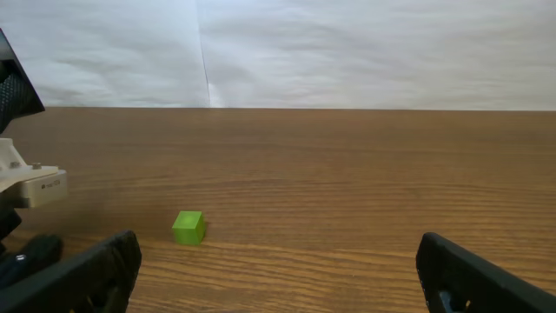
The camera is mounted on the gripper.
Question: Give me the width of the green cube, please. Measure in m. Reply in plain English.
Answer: roughly 0.034 meters

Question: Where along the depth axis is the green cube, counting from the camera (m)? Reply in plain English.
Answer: Depth: 0.310 meters.

